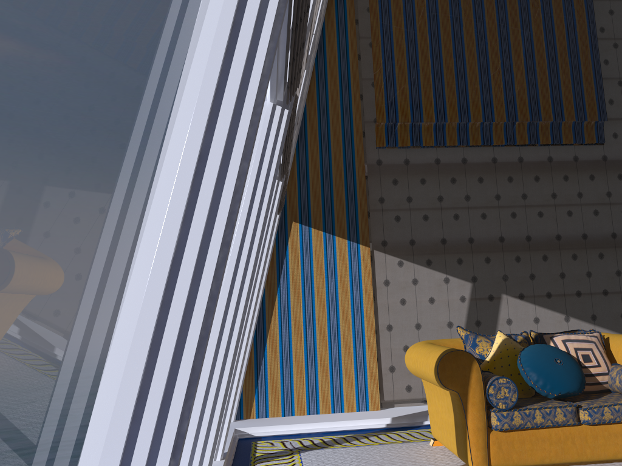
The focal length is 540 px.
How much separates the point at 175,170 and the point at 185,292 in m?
2.50

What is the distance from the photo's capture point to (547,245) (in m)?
5.99

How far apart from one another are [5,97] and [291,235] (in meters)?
19.7

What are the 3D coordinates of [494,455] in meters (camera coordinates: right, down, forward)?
(1.13, 1.42, 3.52)

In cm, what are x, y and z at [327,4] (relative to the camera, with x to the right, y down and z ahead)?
(5, -263, 604)

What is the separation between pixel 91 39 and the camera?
878 inches

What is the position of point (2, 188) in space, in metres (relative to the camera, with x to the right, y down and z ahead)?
(-11.77, -1.85, 19.78)

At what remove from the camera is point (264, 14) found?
1191mm

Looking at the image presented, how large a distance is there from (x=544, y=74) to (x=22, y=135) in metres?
20.2

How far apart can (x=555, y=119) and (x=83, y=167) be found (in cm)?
1911

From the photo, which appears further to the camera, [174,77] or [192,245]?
[174,77]

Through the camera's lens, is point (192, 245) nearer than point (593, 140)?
Yes

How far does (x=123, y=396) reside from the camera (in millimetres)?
1031

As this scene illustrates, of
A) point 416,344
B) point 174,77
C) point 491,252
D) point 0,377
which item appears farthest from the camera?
point 174,77

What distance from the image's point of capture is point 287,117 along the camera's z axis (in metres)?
2.75

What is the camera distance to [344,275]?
5.70 m

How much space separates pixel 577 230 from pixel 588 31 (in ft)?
7.64

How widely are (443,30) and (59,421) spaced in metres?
18.2

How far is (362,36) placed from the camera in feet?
20.1

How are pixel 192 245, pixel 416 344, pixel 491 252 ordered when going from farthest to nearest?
pixel 491 252, pixel 416 344, pixel 192 245

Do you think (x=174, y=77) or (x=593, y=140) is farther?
(x=174, y=77)

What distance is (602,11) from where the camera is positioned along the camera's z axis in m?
6.47

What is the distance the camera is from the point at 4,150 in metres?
20.1
